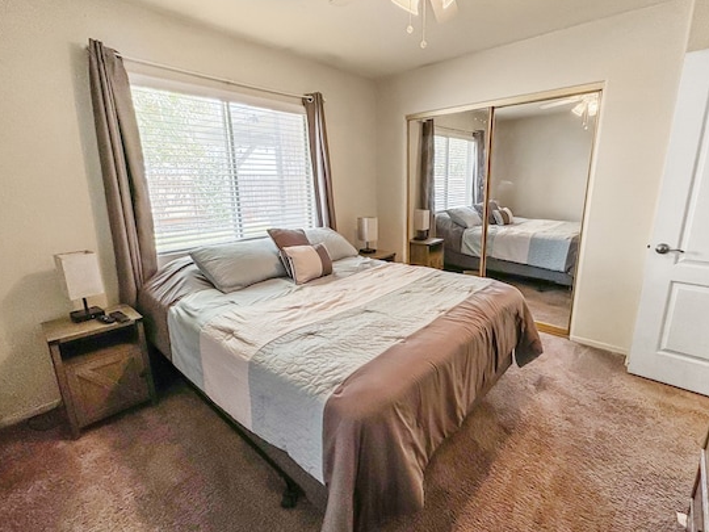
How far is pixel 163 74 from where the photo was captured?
2.39 metres

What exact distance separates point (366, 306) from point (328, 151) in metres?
2.08

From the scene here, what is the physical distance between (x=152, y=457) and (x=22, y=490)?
19.8 inches

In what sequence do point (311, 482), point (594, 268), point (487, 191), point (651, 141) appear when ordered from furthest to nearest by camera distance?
point (487, 191) > point (594, 268) > point (651, 141) > point (311, 482)

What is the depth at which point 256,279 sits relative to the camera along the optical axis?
7.94 ft

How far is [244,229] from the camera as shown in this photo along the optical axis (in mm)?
2980

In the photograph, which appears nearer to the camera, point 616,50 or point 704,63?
point 704,63

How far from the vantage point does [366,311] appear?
1.83 meters

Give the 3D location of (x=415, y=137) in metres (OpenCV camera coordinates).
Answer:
(0.71, -1.45, 3.65)

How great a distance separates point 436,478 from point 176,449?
1.35m

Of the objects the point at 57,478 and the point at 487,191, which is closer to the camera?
the point at 57,478

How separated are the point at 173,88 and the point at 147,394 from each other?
208 cm

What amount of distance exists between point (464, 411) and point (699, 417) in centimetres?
157

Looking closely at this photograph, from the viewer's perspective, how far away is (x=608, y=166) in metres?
2.34

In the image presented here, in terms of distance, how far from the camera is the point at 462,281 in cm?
220

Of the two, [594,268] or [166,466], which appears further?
[594,268]

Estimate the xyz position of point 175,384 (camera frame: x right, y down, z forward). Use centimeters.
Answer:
(-123, 82, 245)

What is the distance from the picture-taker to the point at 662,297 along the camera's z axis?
2063 millimetres

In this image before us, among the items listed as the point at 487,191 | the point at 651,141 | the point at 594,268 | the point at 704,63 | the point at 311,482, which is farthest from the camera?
the point at 487,191

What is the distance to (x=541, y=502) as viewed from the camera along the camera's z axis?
1411 mm

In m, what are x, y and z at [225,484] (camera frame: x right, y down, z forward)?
(-0.59, 1.01, 1.63)

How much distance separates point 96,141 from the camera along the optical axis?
2196 millimetres

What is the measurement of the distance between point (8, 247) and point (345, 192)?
2602 mm
